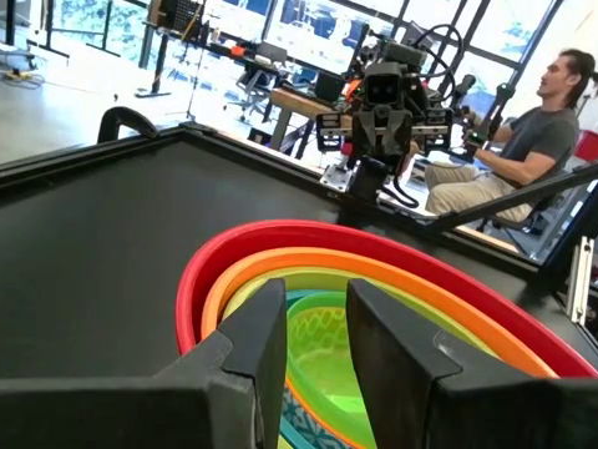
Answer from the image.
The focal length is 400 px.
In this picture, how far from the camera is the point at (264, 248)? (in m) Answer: Its depth is about 0.283 metres.
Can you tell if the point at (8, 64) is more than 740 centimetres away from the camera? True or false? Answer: False.
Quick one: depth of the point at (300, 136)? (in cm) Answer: Estimated at 348.4 centimetres.
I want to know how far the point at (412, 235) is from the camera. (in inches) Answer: Its depth is about 29.1 inches.
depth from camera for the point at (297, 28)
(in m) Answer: The camera is 4.102 metres from the point at (297, 28).
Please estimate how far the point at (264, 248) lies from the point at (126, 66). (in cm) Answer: 503.3 centimetres or so.
